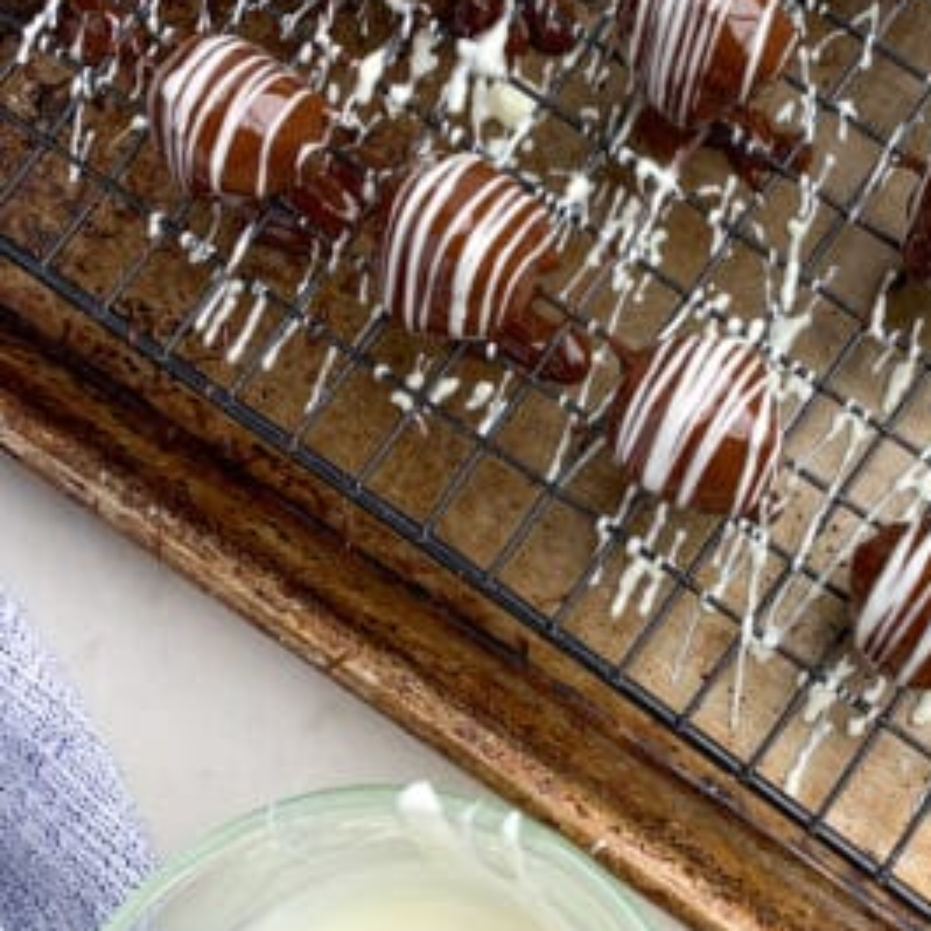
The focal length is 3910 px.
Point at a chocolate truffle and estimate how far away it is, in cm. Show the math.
Location: (474, 264)
Edges: (407, 173), (561, 379)
Size in pixels = √((561 − 407)² + (379 − 173)²) = 257 px
True size ≈ 4.0 cm
Depth = focal length × true size / size in pixels = 3910 × 4.0 / 257 = 60.9 cm
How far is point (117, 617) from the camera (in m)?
0.623
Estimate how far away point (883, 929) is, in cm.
61.7
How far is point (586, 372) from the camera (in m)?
0.625
